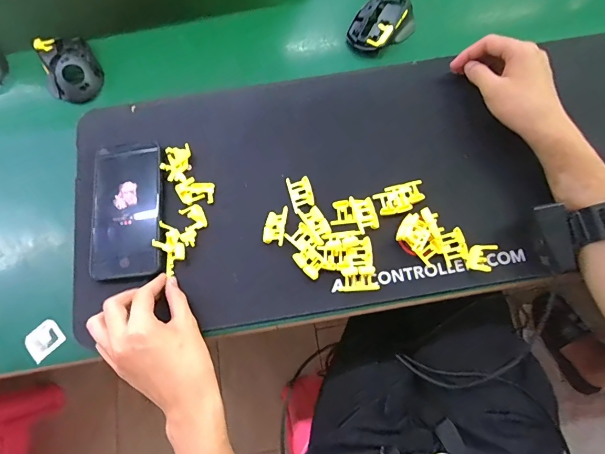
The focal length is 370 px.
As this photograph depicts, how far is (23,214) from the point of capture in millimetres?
452

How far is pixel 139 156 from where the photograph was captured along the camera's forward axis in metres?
0.445

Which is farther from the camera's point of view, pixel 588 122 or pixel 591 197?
pixel 588 122

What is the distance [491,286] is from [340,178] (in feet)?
0.764

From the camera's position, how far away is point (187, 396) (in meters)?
0.332

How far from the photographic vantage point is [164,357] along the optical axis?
0.332 meters

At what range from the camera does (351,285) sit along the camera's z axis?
40.4cm

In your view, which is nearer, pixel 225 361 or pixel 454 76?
pixel 454 76

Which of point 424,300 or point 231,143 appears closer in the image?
point 424,300

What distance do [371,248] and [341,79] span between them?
8.63 inches

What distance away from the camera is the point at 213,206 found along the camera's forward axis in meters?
0.435

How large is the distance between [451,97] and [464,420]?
394mm

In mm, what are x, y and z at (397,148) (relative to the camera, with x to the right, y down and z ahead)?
(129, -106, 495)

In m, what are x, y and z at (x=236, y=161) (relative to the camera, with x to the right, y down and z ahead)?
(-0.082, -0.082, 0.452)

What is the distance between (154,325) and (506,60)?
461 mm

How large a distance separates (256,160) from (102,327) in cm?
24.6

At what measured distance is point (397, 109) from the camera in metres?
0.472

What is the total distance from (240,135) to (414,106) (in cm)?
22.4

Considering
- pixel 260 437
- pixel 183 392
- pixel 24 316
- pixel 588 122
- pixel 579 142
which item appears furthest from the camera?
pixel 260 437

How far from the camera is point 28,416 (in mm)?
943

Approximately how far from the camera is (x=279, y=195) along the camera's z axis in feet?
1.428

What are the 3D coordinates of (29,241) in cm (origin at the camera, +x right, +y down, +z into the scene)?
(-33.0, 1.8, 44.0)

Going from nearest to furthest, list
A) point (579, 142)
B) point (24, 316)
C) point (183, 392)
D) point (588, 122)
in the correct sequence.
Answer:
point (183, 392), point (579, 142), point (24, 316), point (588, 122)
